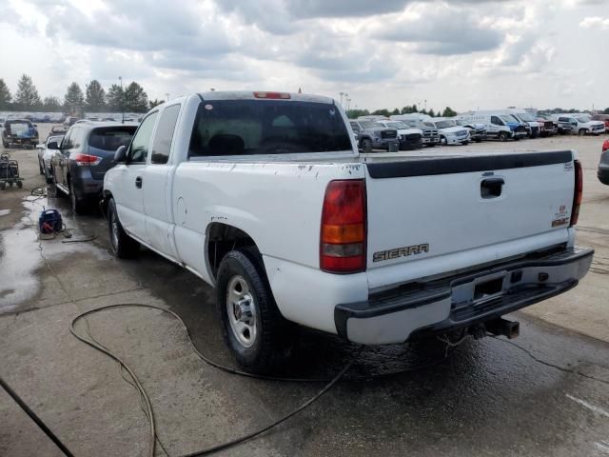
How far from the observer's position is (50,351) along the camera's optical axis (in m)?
3.93

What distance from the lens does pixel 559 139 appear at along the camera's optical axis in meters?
36.8

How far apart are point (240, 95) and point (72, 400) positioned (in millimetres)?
2826

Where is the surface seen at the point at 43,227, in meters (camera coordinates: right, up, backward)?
(-4.21, 0.02, -8.14)

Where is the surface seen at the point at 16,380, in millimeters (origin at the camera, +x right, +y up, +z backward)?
(-1993, -1051, -3496)

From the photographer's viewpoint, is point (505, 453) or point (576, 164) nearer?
point (505, 453)

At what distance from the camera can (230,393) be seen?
3293 mm

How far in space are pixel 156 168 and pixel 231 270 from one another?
1.77 meters

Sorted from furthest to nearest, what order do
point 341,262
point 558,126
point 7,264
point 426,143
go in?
point 558,126, point 426,143, point 7,264, point 341,262

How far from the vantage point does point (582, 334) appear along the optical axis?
4.14 meters

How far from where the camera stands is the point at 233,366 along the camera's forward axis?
3.67 metres

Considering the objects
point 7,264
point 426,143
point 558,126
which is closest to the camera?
point 7,264

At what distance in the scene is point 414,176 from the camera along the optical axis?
2719 mm

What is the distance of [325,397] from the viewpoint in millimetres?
3248

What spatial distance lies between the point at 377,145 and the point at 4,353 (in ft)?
79.8

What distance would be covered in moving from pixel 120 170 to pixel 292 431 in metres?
4.20

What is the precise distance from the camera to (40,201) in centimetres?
1219

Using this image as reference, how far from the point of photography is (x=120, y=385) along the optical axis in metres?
3.42

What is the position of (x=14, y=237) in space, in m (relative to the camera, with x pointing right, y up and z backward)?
(-4.66, -0.15, -8.12)

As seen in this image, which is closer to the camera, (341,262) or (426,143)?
(341,262)

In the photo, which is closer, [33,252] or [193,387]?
[193,387]

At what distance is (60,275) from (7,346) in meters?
2.03

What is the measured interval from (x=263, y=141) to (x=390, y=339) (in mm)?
2477
